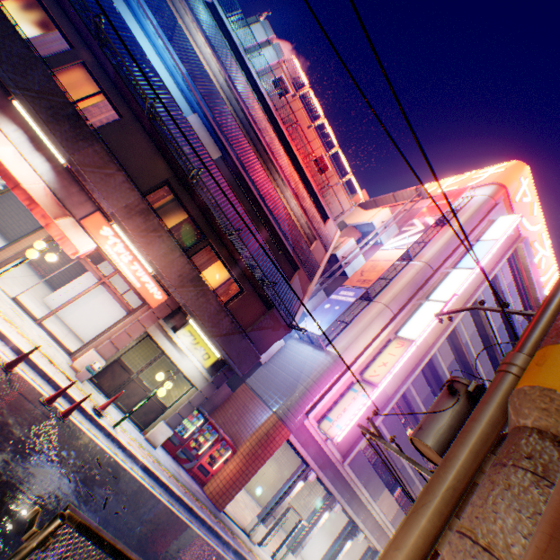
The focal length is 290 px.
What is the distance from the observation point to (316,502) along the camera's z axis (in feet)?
81.9

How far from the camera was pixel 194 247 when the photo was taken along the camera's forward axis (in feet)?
41.2

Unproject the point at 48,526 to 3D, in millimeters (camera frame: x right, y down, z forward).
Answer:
(-1508, 1608, 1907)

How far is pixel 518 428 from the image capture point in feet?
4.90

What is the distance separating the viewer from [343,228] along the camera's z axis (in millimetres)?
31290

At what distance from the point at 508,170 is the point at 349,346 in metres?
21.2

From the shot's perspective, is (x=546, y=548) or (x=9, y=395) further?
(x=9, y=395)

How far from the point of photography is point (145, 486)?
929 cm

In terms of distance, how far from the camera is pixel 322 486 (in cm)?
2516

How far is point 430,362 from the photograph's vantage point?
2070 cm

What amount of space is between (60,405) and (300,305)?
9895mm

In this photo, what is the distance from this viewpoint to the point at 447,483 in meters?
1.80

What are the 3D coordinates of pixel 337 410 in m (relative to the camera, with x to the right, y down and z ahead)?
(3.00, 6.75, 14.98)

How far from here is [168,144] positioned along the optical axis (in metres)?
10.7

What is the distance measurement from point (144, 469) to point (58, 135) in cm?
1135

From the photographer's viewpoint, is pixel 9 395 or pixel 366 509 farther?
pixel 366 509

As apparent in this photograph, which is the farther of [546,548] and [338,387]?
[338,387]

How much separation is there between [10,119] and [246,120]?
10.6 m

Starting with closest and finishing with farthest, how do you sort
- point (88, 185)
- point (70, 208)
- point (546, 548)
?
point (546, 548) < point (88, 185) < point (70, 208)

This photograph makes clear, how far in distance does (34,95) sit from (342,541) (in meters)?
24.9

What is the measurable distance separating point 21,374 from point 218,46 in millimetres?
17732

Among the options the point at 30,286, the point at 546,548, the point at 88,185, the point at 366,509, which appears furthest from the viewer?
the point at 366,509

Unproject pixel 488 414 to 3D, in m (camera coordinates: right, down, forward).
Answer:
(1.44, 0.93, 1.99)
